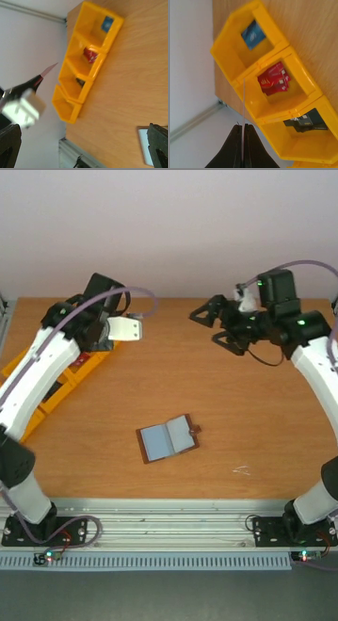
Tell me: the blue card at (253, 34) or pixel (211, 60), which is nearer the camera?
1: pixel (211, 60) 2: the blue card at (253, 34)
2: the blue card at (253, 34)
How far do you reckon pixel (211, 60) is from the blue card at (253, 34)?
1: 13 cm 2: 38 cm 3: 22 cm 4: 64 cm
3: 22 cm
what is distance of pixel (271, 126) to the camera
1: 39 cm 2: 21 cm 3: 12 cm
1: 39 cm
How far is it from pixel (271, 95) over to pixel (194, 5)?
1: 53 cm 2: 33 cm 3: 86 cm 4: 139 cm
2: 33 cm
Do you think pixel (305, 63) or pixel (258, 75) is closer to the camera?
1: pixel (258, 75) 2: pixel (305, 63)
2: pixel (305, 63)
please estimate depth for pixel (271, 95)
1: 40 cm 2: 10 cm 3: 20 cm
1: 40 cm
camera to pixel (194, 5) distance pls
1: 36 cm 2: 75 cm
1: 36 cm
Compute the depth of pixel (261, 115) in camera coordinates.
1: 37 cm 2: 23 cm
1: 37 cm
